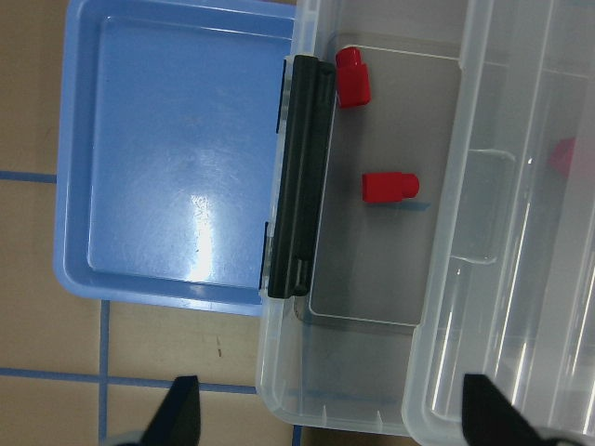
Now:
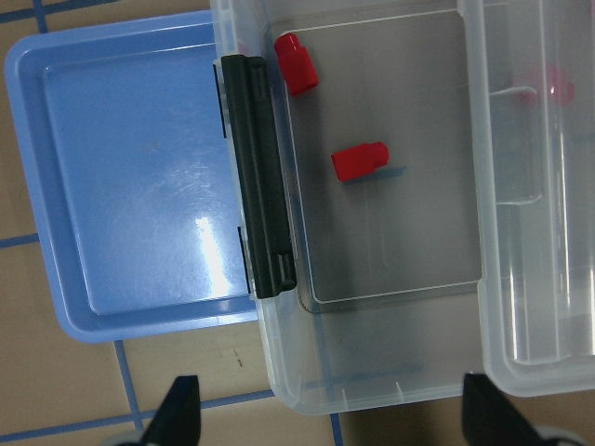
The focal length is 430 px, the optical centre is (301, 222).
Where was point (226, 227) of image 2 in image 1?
[242, 217]
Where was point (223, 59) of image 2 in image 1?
[297, 57]
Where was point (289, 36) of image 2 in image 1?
[353, 50]
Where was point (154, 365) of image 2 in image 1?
[135, 334]
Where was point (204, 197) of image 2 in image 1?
[228, 182]
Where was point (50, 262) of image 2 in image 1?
[61, 207]
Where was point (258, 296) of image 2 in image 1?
[269, 295]
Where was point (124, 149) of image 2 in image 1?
[163, 115]
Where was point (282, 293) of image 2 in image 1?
[290, 296]
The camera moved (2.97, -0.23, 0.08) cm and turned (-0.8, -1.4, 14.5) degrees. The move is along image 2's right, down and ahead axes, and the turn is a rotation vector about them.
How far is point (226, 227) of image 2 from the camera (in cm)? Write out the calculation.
Same point in image 1: (242, 217)
Lens distortion: small
Corrected for the turn = (242, 217) rotated by (0.8, 1.4, -14.5) degrees = (252, 225)
Parallax in x = 252 - 226 = 26 px
Pixels from centre = 252 - 301 = -49 px
Depth = (focal length × move right - pixels from centre × move ahead) / parallax = (430 × 2.97 - (-49) × 0.08) / 26 = (1277.1 - (-3.92)) / 26 = 1281.02 / 26 = 49.3 cm
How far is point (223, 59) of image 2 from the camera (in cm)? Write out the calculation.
Same point in image 1: (297, 57)
Lens distortion: small
Corrected for the turn = (297, 57) rotated by (0.8, 1.4, -14.5) degrees = (265, 55)
Parallax in x = 265 - 223 = 42 px
Pixels from centre = 265 - 301 = -36 px
Depth = (focal length × move right - pixels from centre × move ahead) / parallax = (430 × 2.97 - (-36) × 0.08) / 42 = (1277.1 - (-2.88)) / 42 = 1279.98 / 42 = 30.5 cm
